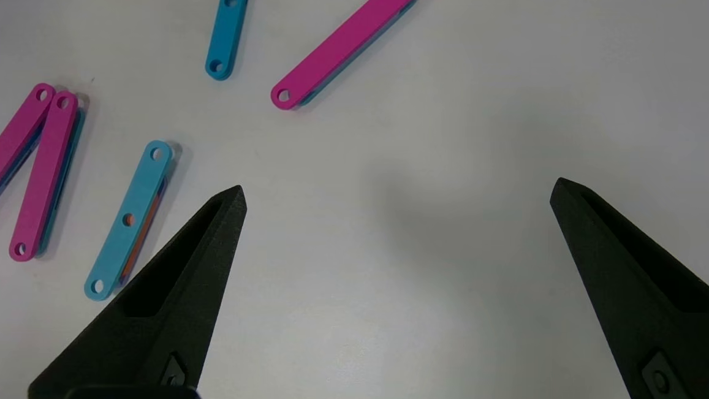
### Please estimate how far the surface at [528, 289] lies from the surface at [477, 178]. [m] Roughly is fine. Digits only.
0.08

### Okay, the surface at [620, 305] versus the surface at [319, 367]: which one's closer to the camera?
surface at [620, 305]

### Estimate the camera's range to the surface at [312, 250]. [m] Roughly is fine. Digits only.
0.27

